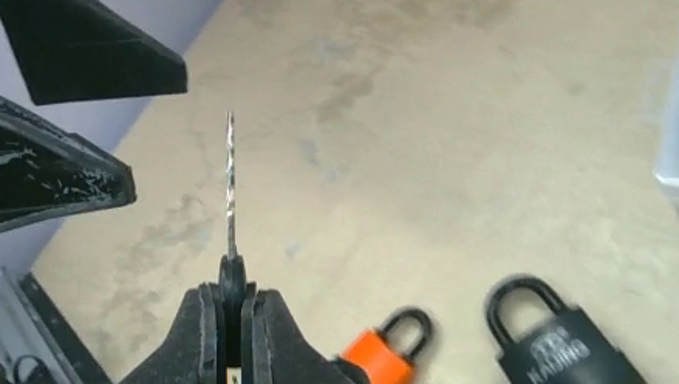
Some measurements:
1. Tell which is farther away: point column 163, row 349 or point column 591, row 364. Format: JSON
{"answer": "point column 591, row 364"}
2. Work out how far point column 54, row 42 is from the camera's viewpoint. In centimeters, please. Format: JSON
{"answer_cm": 27.5}
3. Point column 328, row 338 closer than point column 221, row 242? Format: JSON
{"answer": true}
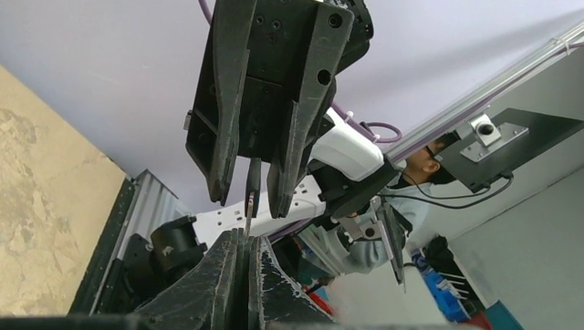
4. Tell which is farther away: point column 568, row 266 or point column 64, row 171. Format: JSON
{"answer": "point column 568, row 266"}
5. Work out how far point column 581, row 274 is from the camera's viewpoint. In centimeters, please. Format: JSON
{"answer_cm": 250.3}
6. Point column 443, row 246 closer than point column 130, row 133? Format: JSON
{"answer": false}
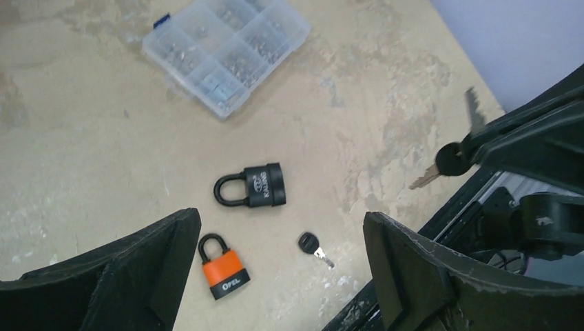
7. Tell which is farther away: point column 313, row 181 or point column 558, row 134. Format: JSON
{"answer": "point column 313, row 181"}
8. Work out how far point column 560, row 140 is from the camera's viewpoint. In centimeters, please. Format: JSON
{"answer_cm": 16.0}
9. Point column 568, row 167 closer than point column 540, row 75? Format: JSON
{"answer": true}
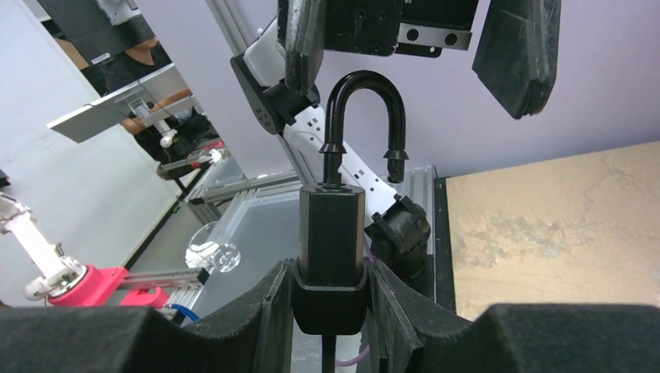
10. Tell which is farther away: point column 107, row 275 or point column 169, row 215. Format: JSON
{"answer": "point column 169, row 215"}
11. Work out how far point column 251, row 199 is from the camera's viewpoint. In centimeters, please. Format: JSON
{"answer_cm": 99.3}
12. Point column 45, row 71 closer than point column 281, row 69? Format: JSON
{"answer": false}
